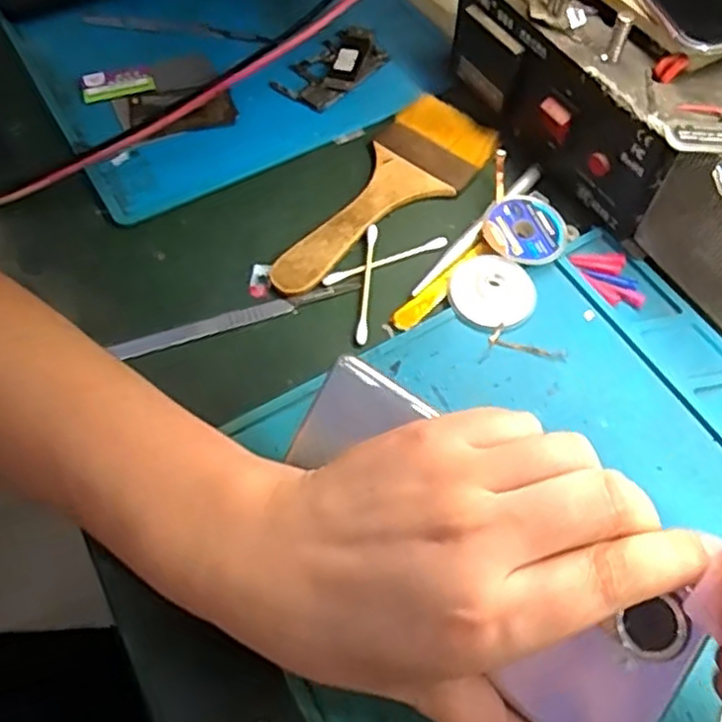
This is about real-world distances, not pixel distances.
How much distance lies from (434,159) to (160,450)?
0.229 metres

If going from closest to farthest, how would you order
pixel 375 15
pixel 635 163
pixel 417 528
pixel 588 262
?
pixel 417 528 → pixel 635 163 → pixel 588 262 → pixel 375 15

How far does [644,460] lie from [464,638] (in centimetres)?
14.3

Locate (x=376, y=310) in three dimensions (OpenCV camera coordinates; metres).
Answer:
(0.009, -0.027, 0.355)

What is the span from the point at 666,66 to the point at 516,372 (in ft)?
0.543

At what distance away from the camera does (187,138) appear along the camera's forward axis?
408mm

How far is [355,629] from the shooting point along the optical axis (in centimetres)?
22.9

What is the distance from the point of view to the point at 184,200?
391 millimetres

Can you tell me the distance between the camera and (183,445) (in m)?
0.268

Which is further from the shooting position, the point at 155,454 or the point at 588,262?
the point at 588,262

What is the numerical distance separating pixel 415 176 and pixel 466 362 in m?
0.119

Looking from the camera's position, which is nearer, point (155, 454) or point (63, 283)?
point (155, 454)

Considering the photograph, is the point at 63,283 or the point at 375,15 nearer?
the point at 63,283

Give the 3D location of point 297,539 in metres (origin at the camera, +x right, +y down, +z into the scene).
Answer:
(-0.020, 0.056, 0.243)

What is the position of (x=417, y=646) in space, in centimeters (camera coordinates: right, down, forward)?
(1.8, 8.2, 22.3)

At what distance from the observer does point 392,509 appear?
23.6 centimetres

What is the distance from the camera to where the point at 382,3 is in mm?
440

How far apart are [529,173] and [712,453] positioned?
17.9cm

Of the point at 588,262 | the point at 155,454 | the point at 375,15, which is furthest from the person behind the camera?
the point at 375,15

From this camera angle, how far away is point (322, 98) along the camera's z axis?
421 millimetres

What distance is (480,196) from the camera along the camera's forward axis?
1.269ft

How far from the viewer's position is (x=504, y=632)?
0.215m

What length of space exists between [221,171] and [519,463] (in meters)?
0.252
